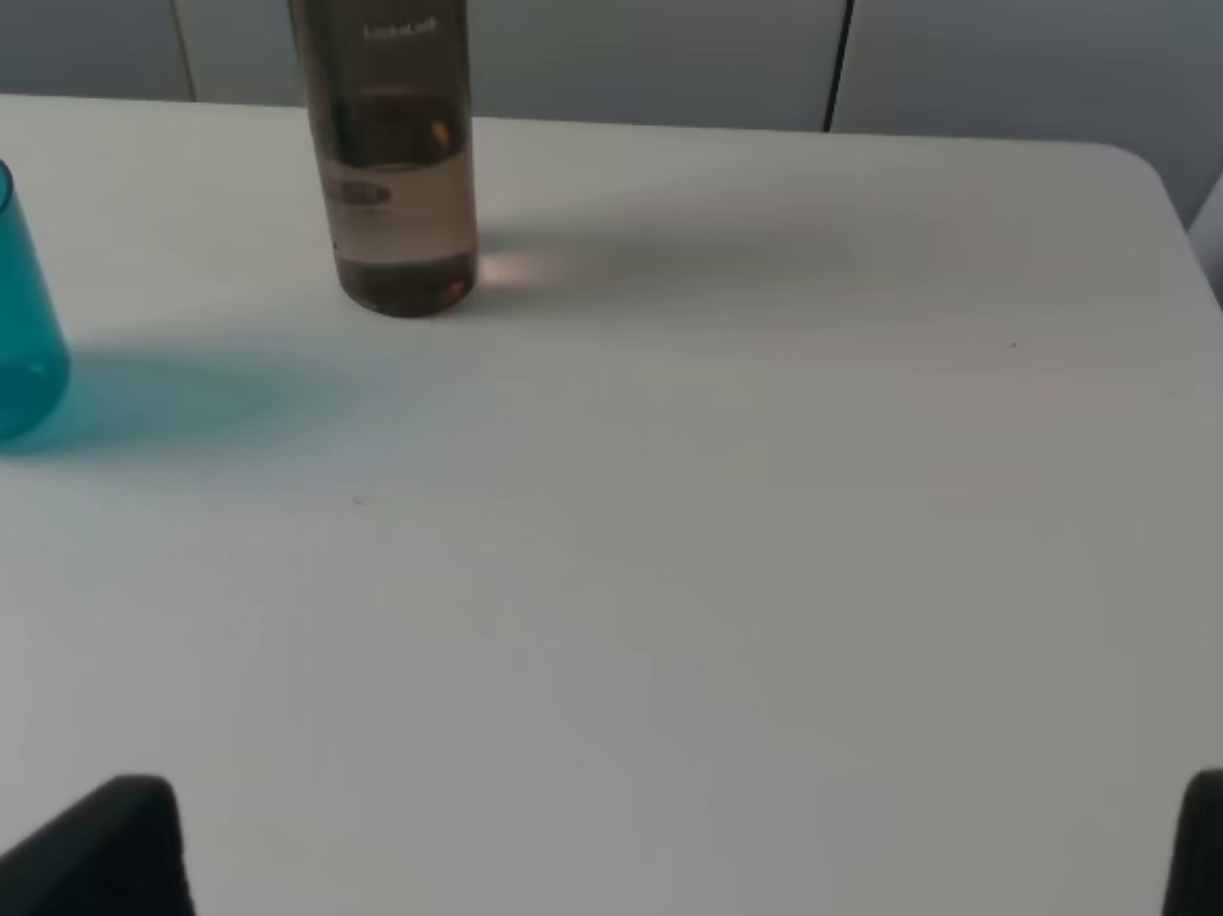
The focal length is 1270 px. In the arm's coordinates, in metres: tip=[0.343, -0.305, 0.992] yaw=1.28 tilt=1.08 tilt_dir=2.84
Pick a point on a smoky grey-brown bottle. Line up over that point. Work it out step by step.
Smoky grey-brown bottle: pixel (389, 174)
Spot straight below the gripper: below the image
Gap right in the image ≈ -0.084 m
Gap up in the image ≈ 0.367 m
Image right, in the arm's axes = (cos(yaw), sin(yaw)) = (cos(1.28), sin(1.28)) = (0.287, 0.958)
Image up, in the arm's axes = (-sin(yaw), cos(yaw)) = (-0.958, 0.287)
Move = gap right × image right + gap up × image up = -0.084 × (0.287, 0.958) + 0.367 × (-0.958, 0.287) = (-0.376, 0.025) m
Goal = tip + move = (0.343, -0.305) + (-0.376, 0.025) = (-0.033, -0.280) m
Distance to move = √((-0.376)² + 0.025²) = 0.377 m
Lined up already (within 0.02 m)? 0.377 ≥ 0.02, so no
